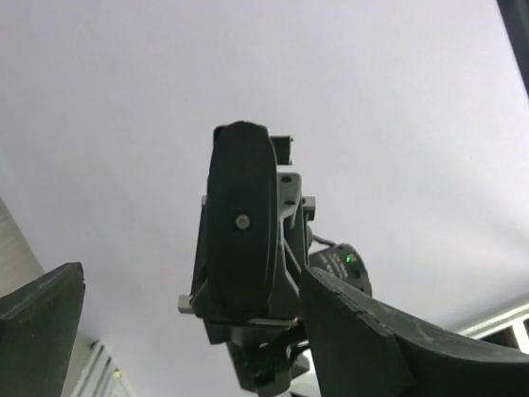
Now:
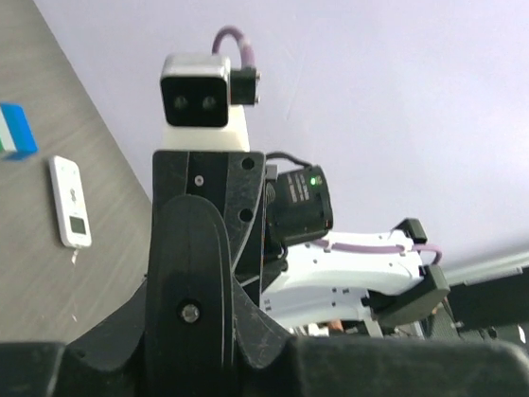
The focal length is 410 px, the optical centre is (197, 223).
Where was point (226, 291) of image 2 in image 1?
on the gripper
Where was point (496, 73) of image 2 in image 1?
[382, 176]
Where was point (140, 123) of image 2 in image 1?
[56, 226]
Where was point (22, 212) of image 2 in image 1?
out of view
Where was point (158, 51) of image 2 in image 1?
[76, 156]
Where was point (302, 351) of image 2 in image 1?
on the gripper
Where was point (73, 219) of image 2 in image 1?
out of view
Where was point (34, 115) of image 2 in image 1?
out of view
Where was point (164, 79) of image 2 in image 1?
moved
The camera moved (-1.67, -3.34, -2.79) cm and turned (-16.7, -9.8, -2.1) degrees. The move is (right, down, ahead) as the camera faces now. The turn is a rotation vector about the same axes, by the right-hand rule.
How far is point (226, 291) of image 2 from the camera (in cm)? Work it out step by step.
In image 1: it moves with the camera, so can't triangulate
Depth ≈ 7.8 cm
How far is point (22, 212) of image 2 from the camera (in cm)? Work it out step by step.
In image 1: out of view, so can't triangulate
Depth ≈ 51.7 cm
